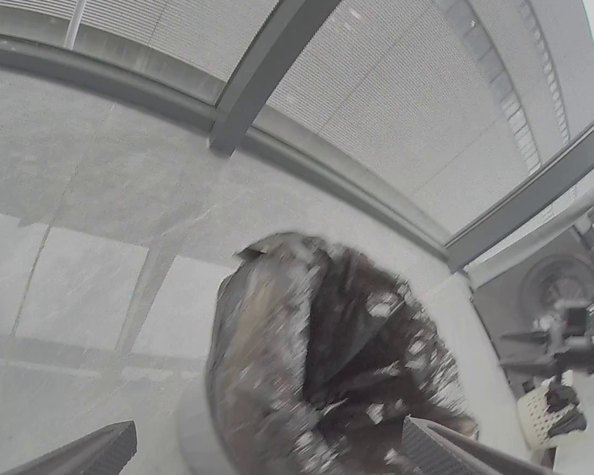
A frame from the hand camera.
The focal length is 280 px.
How far is the surface at (435, 284) from where the picture was taken, in cm? Leave out the unit. 121.2
Could you estimate how far the surface at (287, 376) is from the camera, in cm? Leave out the unit. 12.2
Is the surface at (314, 326) nearer the camera than the surface at (96, 155) is? Yes.
Say the depth of the surface at (487, 175). (Unit: cm) Leave out the unit. 121.3
How far from the camera would you say the surface at (430, 142) is, in cm? Leave out the unit. 101.6
Camera-to-surface at (349, 431) range, in cm? Leave out the unit. 25.6
The surface at (287, 376) is how far from the surface at (314, 326), in cm? Leave out the unit. 13.8
